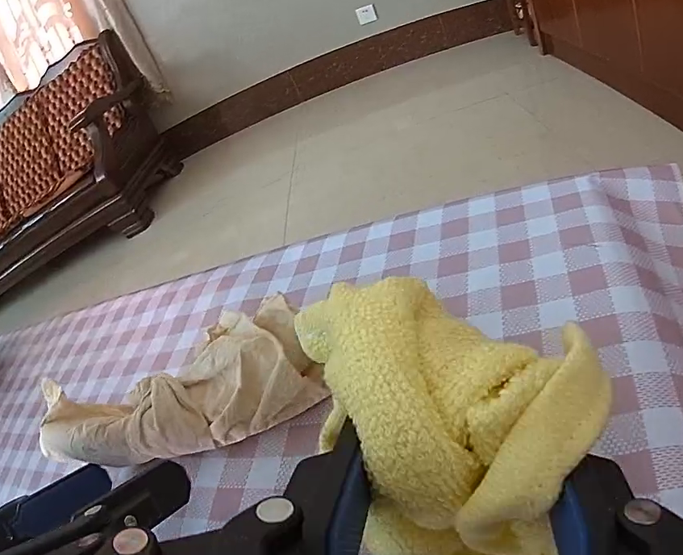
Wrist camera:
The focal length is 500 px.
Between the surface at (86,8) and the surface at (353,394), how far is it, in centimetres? 270.5 cm
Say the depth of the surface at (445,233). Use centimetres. 24.2 cm
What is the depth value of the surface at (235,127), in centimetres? 245.4 cm
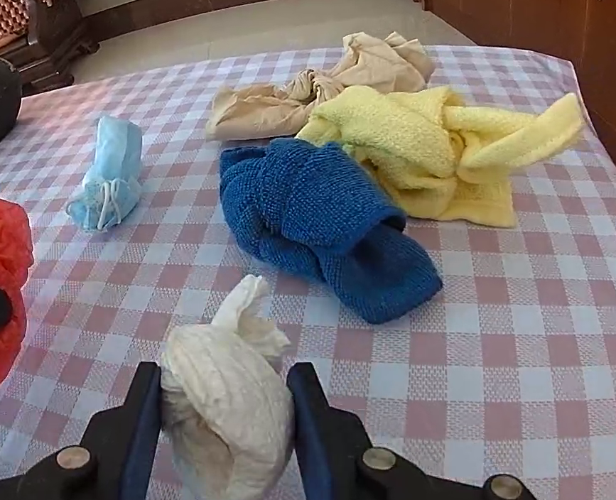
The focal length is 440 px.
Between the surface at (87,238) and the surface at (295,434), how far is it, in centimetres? 19.0 cm
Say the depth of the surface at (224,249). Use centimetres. 20.9 cm
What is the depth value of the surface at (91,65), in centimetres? 191.4 cm
